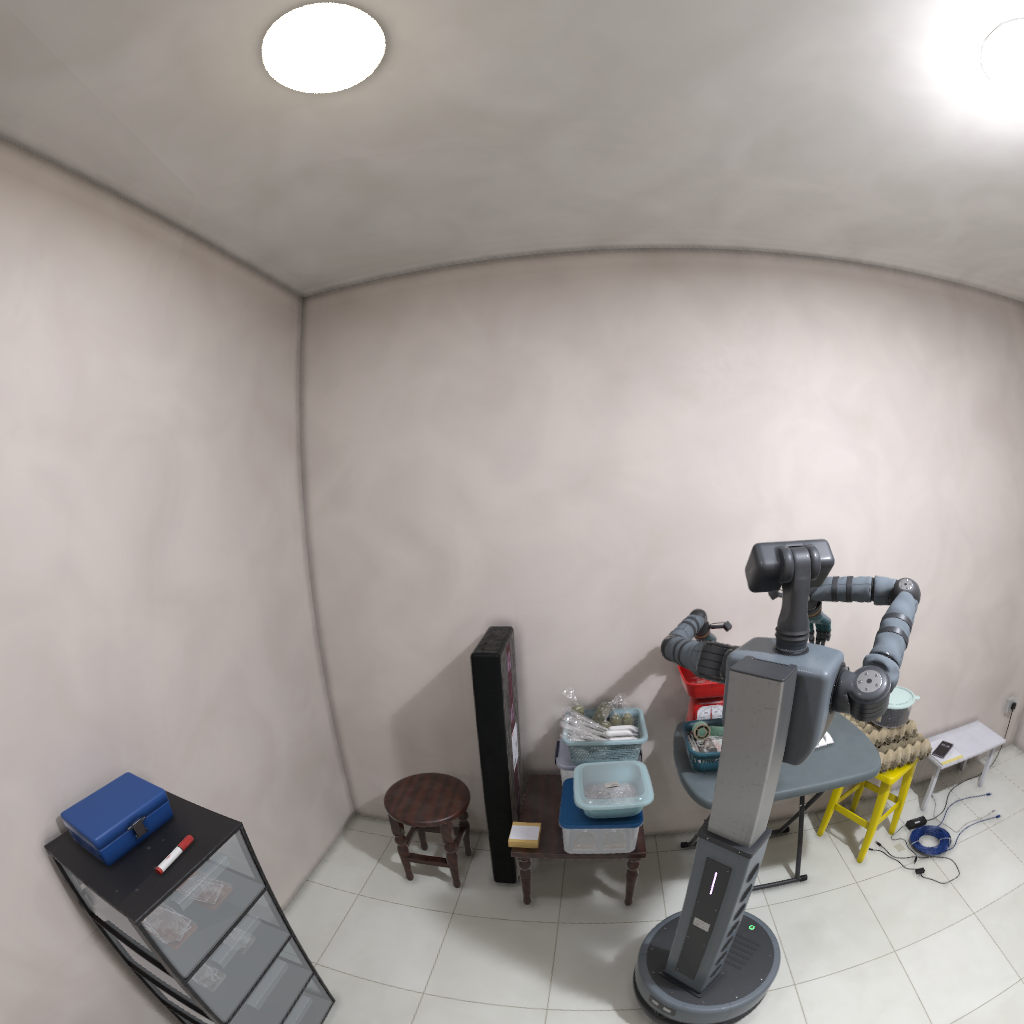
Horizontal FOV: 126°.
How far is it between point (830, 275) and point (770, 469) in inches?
35.21

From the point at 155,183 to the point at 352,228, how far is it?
0.682 m

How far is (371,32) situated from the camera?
50.8cm

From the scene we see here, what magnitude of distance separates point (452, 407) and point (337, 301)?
72.9 cm

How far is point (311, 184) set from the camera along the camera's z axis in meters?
1.011

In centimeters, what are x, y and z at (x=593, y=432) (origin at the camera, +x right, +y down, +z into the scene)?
(29.2, -28.5, 164.3)

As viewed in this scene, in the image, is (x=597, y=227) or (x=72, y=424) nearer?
(x=72, y=424)

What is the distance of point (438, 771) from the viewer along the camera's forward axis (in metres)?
1.839

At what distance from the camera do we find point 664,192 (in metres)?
1.164

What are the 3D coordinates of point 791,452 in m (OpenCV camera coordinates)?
(1.049, -0.223, 1.529)

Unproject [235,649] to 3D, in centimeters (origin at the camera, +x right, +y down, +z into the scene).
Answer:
(-94.0, 46.7, 135.0)

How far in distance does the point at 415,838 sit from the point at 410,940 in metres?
0.626

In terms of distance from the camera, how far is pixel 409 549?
178.1 centimetres

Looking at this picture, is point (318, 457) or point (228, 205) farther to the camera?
point (318, 457)

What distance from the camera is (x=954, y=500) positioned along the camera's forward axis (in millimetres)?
1401

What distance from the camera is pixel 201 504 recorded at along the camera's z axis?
1.249 m

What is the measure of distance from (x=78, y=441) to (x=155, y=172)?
73.0 centimetres

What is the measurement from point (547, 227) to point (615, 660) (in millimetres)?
1600

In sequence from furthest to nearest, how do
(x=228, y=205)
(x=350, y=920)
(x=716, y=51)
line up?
(x=350, y=920) > (x=228, y=205) > (x=716, y=51)

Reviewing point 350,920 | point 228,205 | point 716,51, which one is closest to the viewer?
point 716,51

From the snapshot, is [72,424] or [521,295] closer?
[72,424]

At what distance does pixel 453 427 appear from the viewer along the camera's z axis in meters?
1.721

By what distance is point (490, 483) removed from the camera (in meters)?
1.714
